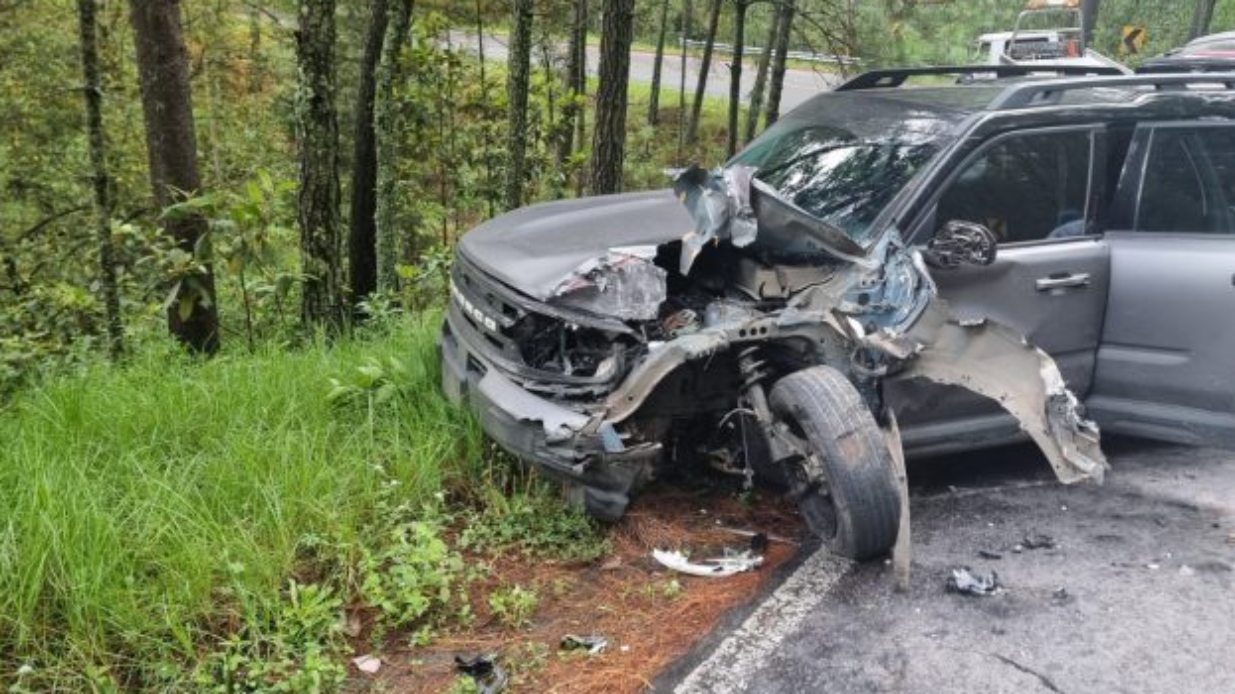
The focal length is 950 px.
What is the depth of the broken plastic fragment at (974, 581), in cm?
375.2
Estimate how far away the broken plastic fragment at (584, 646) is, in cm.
327.5
